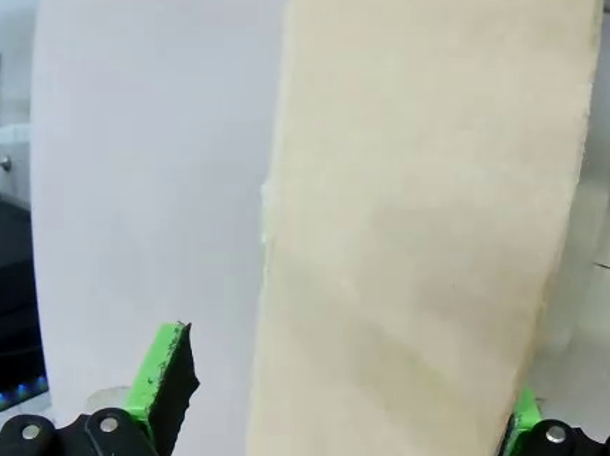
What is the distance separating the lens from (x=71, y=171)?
0.434 metres

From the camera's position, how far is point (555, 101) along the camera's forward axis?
10.9 centimetres

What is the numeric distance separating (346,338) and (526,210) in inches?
3.05

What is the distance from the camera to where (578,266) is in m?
0.231

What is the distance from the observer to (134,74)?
0.370 meters

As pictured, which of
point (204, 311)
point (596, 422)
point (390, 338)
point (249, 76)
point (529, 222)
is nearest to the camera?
point (529, 222)

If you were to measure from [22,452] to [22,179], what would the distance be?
6.658ft

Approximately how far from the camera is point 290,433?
7.89 inches

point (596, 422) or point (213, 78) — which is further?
point (213, 78)

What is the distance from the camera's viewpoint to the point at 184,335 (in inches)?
5.26

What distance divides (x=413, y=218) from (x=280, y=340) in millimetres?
81

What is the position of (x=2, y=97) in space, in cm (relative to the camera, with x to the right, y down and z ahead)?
(-123.5, -52.9, 180.5)

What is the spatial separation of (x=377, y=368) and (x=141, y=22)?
0.317 metres

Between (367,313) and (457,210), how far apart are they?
0.155ft

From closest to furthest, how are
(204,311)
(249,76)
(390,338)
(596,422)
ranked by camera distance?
(390,338), (596,422), (249,76), (204,311)

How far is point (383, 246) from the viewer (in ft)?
0.501

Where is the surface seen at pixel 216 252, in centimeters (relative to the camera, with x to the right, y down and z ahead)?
(-6.2, 1.7, 36.2)

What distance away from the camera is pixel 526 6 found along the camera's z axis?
110mm

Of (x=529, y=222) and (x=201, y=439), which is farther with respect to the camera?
(x=201, y=439)

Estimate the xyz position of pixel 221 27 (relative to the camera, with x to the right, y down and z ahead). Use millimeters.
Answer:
(-55, -133, 321)

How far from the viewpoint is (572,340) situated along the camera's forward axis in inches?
9.42

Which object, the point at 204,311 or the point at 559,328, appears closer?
the point at 559,328

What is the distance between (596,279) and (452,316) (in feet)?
0.455
